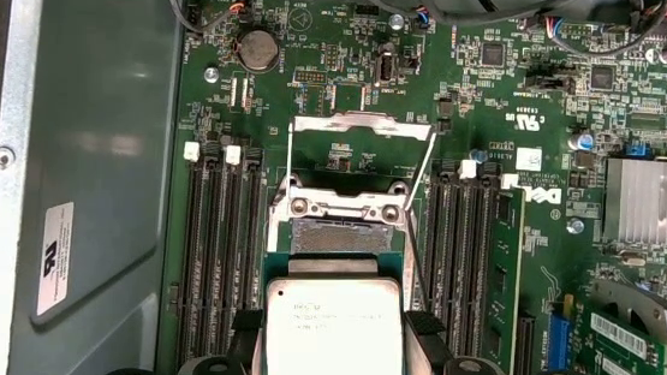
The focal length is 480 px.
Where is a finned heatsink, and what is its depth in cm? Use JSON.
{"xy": [644, 200], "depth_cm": 23.4}
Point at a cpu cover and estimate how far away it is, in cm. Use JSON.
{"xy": [361, 121], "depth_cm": 24.3}
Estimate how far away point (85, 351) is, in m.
0.164
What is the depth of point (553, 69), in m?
0.248
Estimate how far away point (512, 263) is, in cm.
21.7
